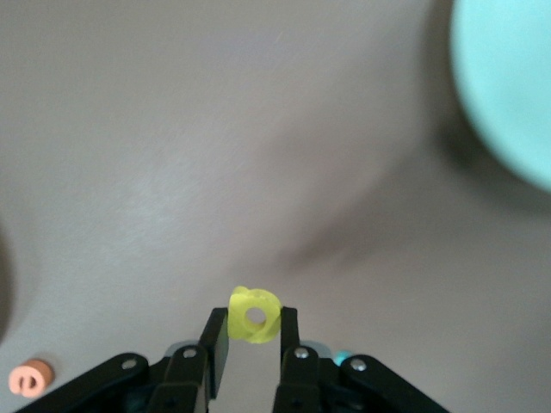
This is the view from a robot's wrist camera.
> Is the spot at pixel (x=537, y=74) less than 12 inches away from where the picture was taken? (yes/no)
yes
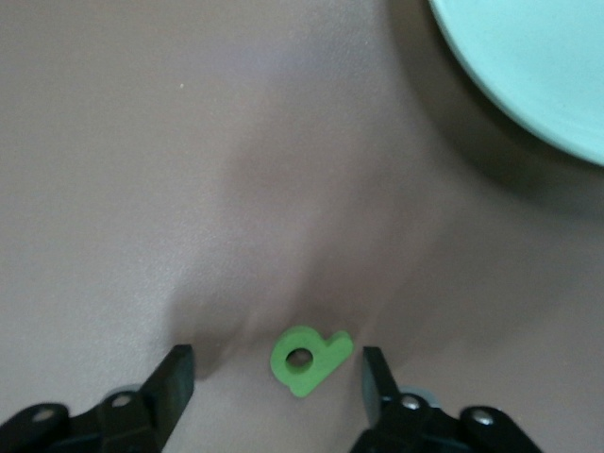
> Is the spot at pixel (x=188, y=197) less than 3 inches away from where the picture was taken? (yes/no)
no
